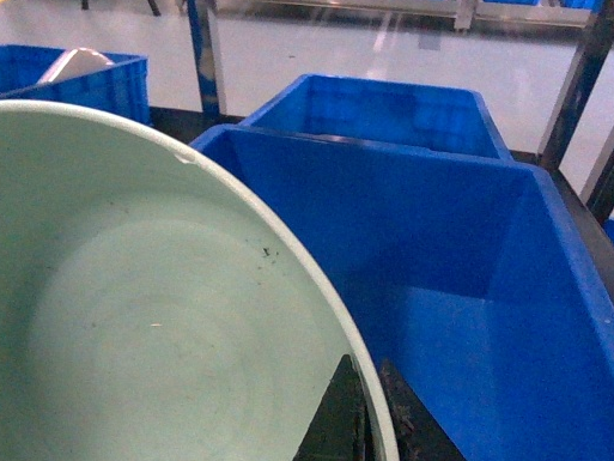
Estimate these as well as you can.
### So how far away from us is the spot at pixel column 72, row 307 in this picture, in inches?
around 5 inches

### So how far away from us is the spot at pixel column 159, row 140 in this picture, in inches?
around 3 inches

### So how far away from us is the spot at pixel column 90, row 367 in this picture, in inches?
around 5 inches

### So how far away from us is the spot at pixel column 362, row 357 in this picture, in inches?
around 3 inches

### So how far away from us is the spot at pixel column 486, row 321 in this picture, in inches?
around 21 inches

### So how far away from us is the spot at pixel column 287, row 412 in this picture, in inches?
around 4 inches

